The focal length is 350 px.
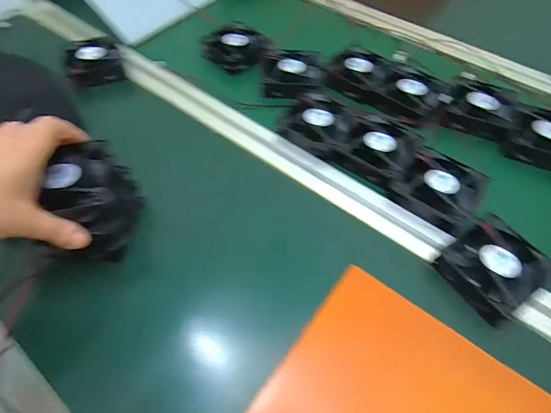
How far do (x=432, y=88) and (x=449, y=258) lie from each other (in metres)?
0.25

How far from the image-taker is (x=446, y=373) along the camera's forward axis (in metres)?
0.27

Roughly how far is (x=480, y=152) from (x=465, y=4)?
75.2cm

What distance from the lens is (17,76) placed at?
1.357 feet

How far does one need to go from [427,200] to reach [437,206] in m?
0.01

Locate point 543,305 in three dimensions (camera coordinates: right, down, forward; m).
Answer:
(0.241, 0.089, 0.317)

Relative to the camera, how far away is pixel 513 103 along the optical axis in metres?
0.46

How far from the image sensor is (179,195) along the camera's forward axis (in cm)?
51.9

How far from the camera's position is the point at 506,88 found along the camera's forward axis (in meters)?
0.48

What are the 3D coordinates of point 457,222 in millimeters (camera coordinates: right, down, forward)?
(183, 16, 355)

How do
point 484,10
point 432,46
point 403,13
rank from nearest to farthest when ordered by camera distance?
1. point 432,46
2. point 484,10
3. point 403,13

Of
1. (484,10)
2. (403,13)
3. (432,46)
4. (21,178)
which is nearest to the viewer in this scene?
(21,178)

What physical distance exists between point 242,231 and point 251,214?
0.098 ft

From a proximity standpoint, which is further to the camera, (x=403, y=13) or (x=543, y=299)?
(x=403, y=13)

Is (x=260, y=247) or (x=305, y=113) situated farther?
(x=260, y=247)

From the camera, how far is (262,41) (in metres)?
0.53

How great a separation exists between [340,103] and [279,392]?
0.34 m

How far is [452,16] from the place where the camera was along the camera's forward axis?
0.97 meters

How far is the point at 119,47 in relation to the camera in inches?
20.94

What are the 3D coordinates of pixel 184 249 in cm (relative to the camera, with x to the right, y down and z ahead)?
(-13.8, 6.5, 53.5)

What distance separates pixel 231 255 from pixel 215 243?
0.03 meters

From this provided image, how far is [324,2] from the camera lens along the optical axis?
24.42 inches

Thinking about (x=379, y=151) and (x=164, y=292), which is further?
(x=164, y=292)
